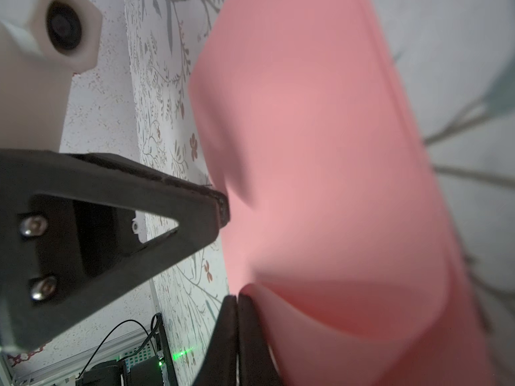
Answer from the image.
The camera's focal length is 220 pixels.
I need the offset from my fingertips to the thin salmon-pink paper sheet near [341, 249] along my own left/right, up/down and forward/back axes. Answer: right by 0.026 metres, then up by 0.048 metres, then back by 0.020 metres
